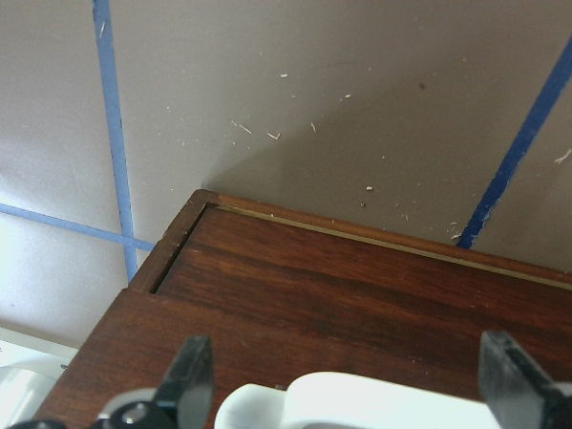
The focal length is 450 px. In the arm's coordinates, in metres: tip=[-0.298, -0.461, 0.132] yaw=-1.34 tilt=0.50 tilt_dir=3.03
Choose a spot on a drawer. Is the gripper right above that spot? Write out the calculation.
Drawer: pixel (381, 296)
Going straight down, the gripper lands at: (376, 151)
Gap right in the picture ~ 0.011 m
Gap up in the picture ~ -0.062 m
Picture right, in the arm's axes = (cos(yaw), sin(yaw)) = (cos(-1.34), sin(-1.34)) = (0.229, -0.973)
Picture up, in the arm's axes = (-sin(yaw), cos(yaw)) = (0.973, 0.229)
Move = gap right * picture right + gap up * picture up = 0.011 * (0.229, -0.973) + (-0.062) * (0.973, 0.229) = (-0.058, -0.025) m
Target = tip + move = (-0.298, -0.461) + (-0.058, -0.025) = (-0.356, -0.486) m
Length of the move = sqrt((-0.058)**2 + (-0.025)**2) = 0.063 m
Lined up (within 0.02 m)? 0.063 >= 0.02, so no
